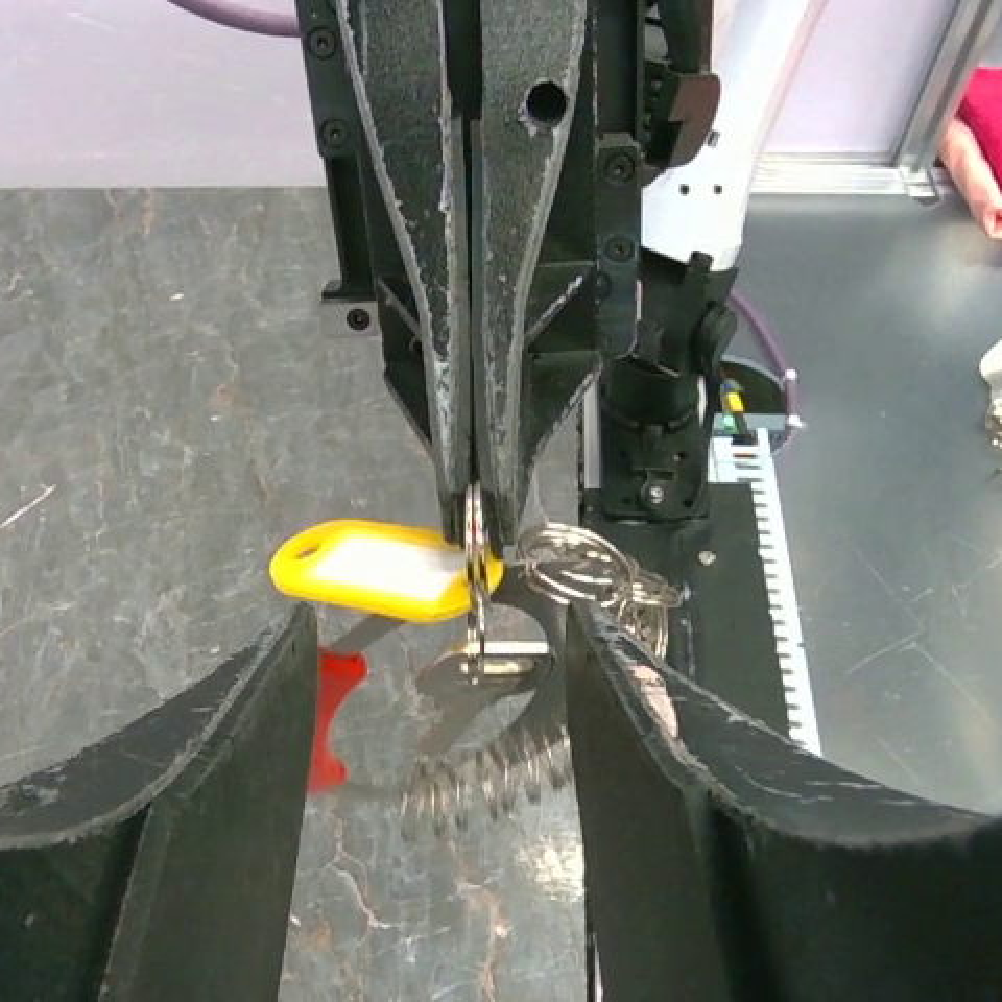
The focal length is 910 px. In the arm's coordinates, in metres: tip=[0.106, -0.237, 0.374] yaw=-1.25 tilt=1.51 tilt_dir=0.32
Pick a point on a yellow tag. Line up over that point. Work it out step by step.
Yellow tag: pixel (376, 568)
Spot straight below the gripper: (438, 627)
Error right in the picture ≈ -0.010 m
Error up in the picture ≈ 0.013 m
Picture right, in the arm's axes = (cos(yaw), sin(yaw)) = (cos(-1.25), sin(-1.25)) = (0.315, -0.949)
Picture up, in the arm's axes = (-sin(yaw), cos(yaw)) = (0.949, 0.315)
Move = error right · picture right + error up · picture up = -0.010 · (0.315, -0.949) + 0.013 · (0.949, 0.315) = (0.009, 0.014) m
New position = tip + move = (0.106, -0.237) + (0.009, 0.014) = (0.115, -0.223) m
Length of the move = √(0.009² + 0.014²) = 0.017 m
Lined up before the move (within 0.02 m)? 0.017 < 0.02, so yes
